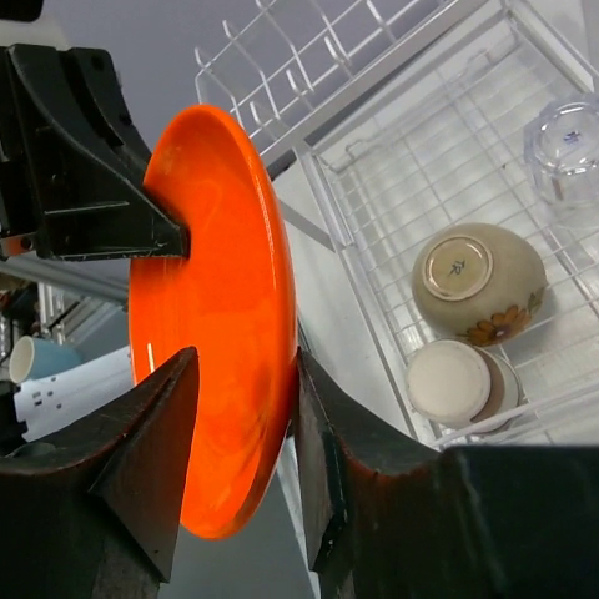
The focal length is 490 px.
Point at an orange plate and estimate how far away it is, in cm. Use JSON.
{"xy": [224, 300], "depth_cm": 19.5}
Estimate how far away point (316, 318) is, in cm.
62.9
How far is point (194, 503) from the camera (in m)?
0.17
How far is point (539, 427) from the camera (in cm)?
44.1
